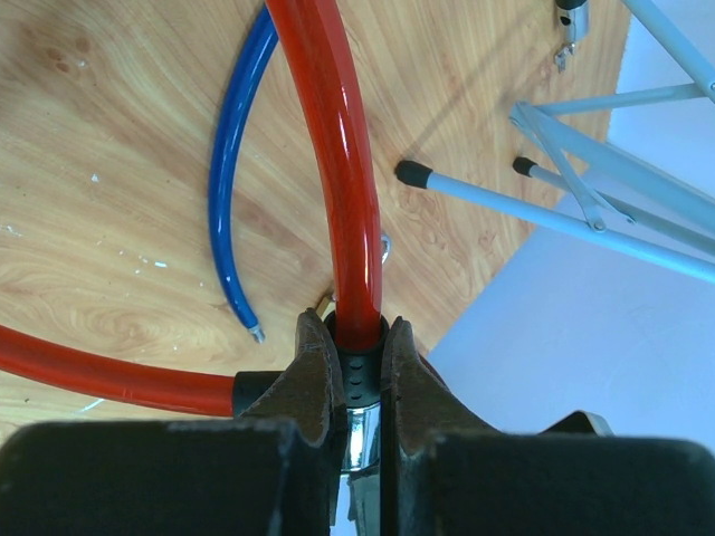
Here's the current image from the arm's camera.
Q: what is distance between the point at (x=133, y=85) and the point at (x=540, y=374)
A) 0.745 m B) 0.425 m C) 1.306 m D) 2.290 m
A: A) 0.745 m
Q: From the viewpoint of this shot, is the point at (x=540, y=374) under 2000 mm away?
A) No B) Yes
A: B) Yes
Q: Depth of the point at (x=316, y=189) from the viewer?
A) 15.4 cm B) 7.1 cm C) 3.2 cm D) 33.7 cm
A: D) 33.7 cm
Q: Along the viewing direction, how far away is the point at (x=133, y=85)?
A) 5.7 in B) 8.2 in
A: B) 8.2 in
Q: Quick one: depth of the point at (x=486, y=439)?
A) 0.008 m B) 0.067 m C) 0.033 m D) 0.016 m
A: C) 0.033 m
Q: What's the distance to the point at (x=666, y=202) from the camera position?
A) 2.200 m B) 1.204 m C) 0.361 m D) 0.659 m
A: C) 0.361 m
